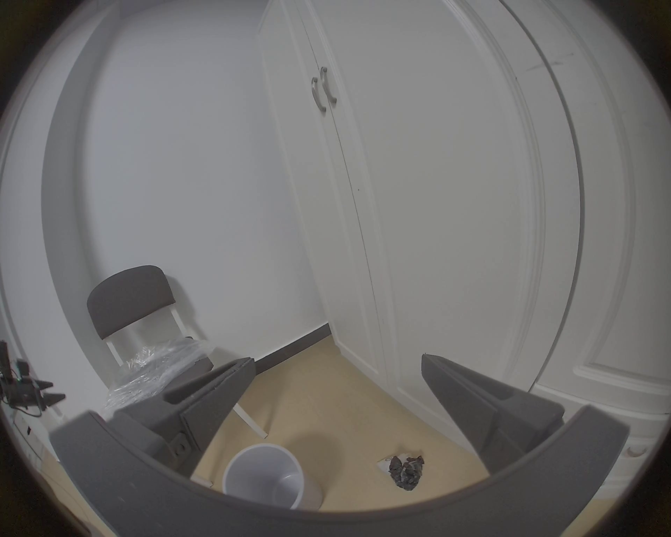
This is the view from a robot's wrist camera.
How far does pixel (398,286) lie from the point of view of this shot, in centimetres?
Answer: 39.3
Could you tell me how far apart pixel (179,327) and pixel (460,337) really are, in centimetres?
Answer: 100.2
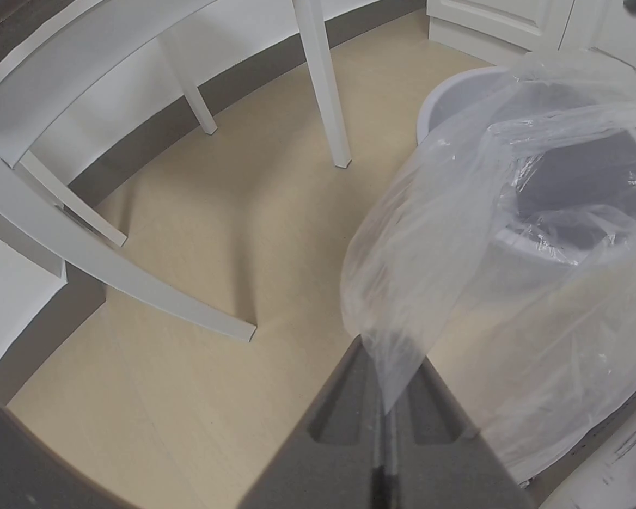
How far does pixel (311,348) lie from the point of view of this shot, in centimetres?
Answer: 39.3
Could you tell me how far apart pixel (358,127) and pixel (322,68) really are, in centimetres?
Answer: 23.9
